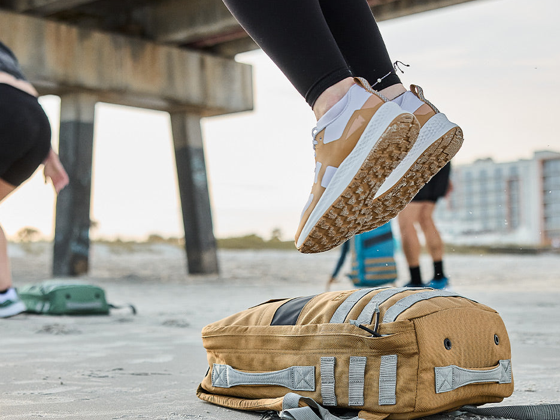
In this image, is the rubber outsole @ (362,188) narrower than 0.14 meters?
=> yes
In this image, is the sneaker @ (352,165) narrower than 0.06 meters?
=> no
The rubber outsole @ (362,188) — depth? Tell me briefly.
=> It's 1.67 meters away.
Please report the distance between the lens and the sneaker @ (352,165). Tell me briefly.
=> It's 1.63 meters away.
